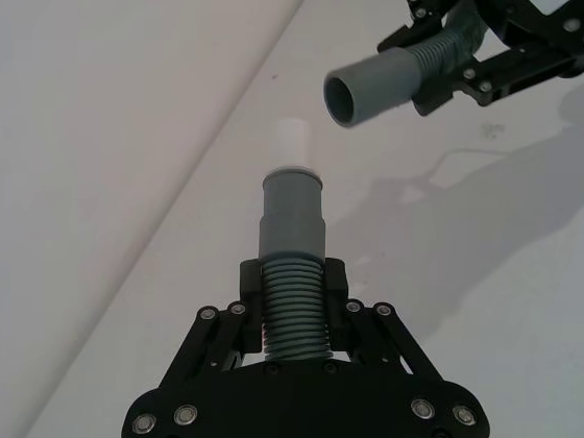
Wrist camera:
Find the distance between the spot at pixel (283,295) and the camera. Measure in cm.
about 13.9 cm
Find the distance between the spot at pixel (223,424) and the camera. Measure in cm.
about 9.0 cm
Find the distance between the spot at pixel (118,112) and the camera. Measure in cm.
about 38.1 cm
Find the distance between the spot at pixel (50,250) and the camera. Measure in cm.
about 32.3 cm
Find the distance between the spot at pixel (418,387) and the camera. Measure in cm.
about 10.5 cm
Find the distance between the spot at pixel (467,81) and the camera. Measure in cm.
about 17.7 cm
